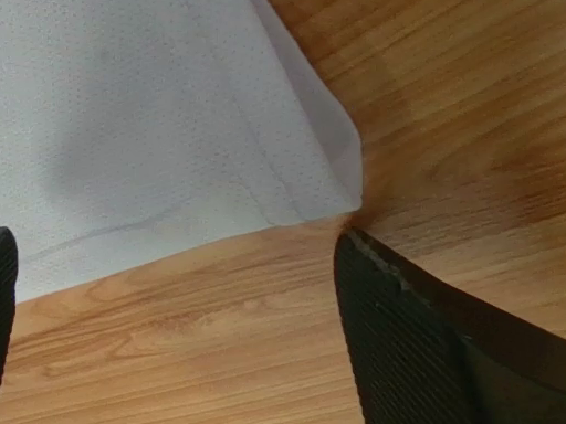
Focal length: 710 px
Tell me the distance from the camera to the point at 272,36. Report lengths in centimeters. Answer: 12.2
How far back from the lens is the point at 175,378? Report lengths in centimeters. Answer: 19.9
Which is further into the scene, the point at 512,414 or the point at 51,245? Answer: point at 51,245
Where along the depth axis is the point at 20,416, counting from the camera? Report lengths in centimeters. Answer: 23.0
Can you tell if the point at 266,240 is more than 30 centimetres away from the camera? Answer: no
